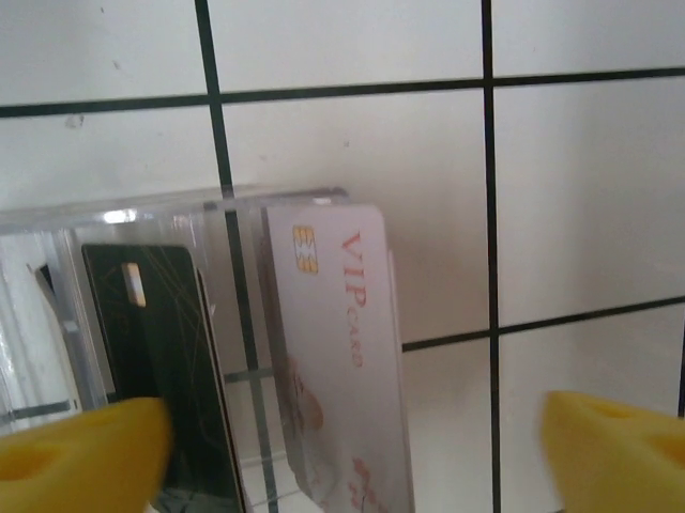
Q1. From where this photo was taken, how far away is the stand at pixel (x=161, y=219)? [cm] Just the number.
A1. 14.2

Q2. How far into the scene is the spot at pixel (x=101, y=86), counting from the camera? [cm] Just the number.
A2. 13.4

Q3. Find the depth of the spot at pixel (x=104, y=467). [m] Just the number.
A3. 0.070

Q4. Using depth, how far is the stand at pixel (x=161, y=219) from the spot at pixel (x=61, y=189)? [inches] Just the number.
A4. 1.3

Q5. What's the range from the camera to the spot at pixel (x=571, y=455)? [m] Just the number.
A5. 0.079

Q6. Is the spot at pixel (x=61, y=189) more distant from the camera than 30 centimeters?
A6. no

